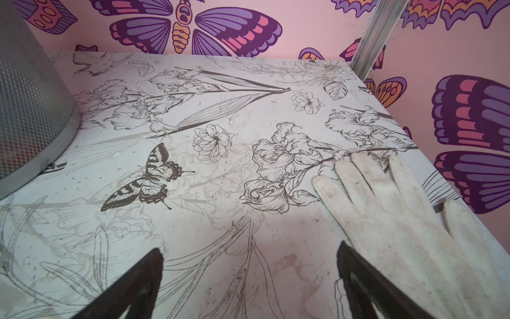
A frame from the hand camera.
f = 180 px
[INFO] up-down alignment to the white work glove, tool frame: Down by 0.066 m.
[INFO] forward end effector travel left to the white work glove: 0.042 m.
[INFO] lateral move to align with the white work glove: Right by 0.168 m.
